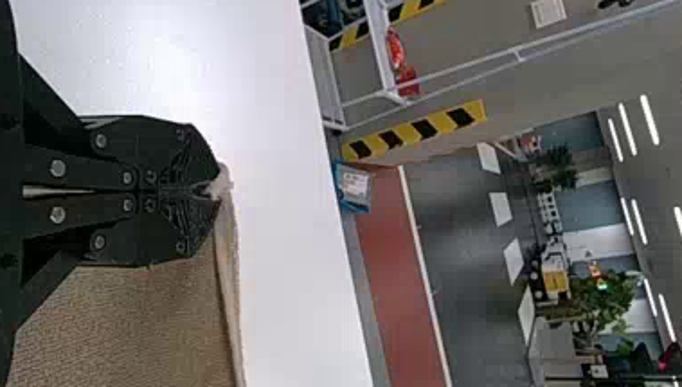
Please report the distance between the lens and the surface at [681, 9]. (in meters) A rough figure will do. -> 1.4 m
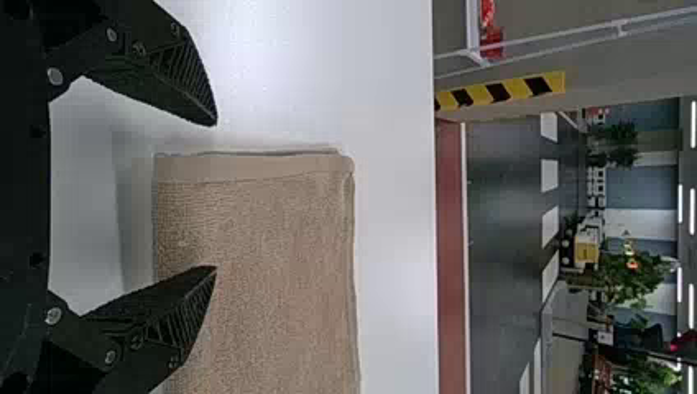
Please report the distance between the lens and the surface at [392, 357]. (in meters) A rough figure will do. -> 0.4 m
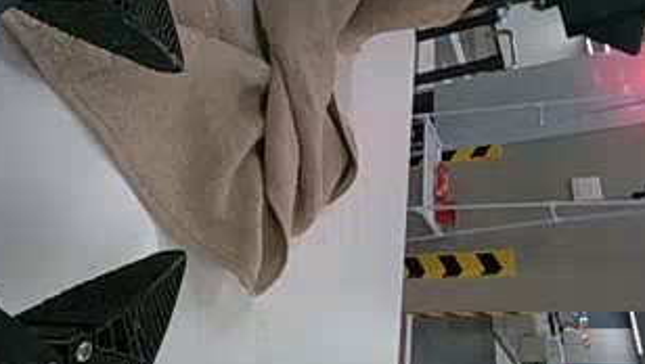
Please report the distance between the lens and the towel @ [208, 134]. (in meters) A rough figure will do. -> 0.3 m
